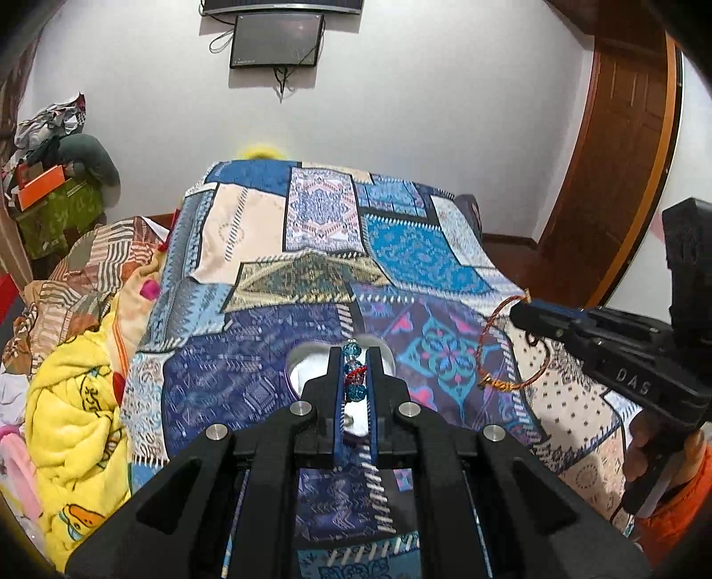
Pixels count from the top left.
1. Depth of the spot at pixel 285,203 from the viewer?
60.4 centimetres
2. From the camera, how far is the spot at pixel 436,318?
33.9 centimetres
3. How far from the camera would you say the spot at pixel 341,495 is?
17.3 centimetres
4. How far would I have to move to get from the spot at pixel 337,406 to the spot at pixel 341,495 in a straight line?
15.8 centimetres
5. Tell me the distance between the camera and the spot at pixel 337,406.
8.2 centimetres
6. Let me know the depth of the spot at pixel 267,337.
26.9 centimetres
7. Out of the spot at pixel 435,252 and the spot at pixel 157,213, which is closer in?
The spot at pixel 435,252
